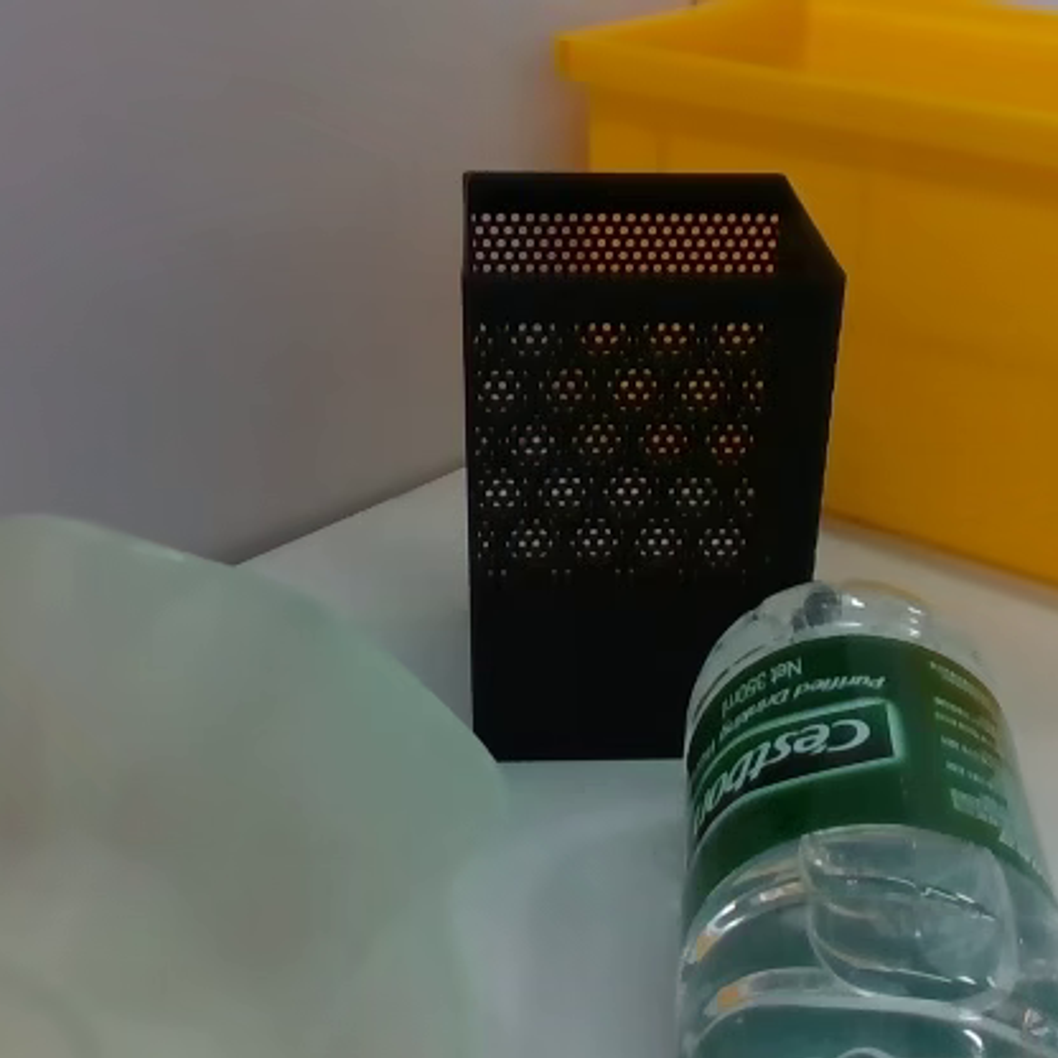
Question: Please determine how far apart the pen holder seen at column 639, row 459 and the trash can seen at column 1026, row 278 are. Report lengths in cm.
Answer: about 12.6 cm

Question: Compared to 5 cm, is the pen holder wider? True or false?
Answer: true

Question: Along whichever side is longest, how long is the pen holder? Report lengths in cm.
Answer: about 12.9 cm

